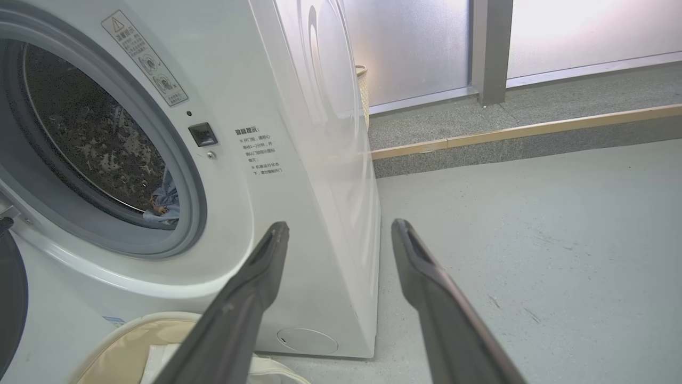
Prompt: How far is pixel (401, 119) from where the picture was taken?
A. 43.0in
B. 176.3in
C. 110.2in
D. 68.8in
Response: A

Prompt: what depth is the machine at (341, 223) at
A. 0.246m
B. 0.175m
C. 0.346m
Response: C

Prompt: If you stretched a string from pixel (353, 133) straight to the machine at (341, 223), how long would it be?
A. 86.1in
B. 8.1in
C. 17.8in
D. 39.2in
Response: B

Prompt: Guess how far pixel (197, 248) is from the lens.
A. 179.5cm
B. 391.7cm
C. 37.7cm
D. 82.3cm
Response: C

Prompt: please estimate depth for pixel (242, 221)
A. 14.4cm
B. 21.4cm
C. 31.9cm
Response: C

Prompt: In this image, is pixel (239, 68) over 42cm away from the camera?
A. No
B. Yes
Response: A

